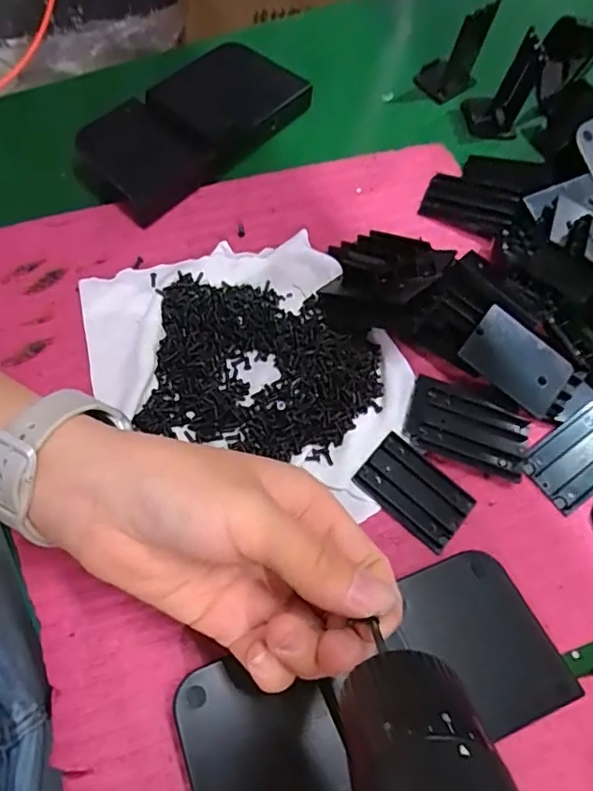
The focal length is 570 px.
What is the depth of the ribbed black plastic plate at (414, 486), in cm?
28.6
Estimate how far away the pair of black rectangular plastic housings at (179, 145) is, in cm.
37.9
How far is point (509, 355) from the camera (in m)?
0.298
